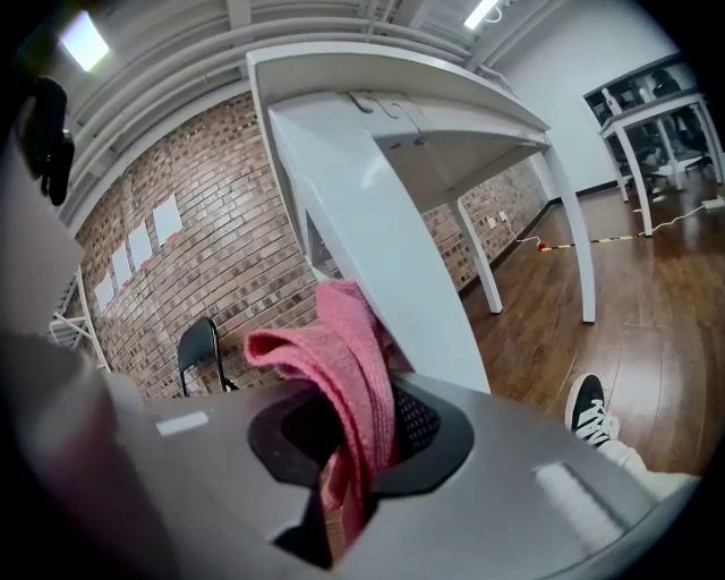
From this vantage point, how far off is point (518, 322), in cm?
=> 68.3 cm
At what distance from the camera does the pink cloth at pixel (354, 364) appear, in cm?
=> 8.0 cm
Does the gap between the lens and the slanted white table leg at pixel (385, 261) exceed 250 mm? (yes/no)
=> No
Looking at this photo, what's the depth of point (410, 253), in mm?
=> 108 mm
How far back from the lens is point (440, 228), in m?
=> 1.167 m
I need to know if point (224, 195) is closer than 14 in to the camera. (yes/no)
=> No
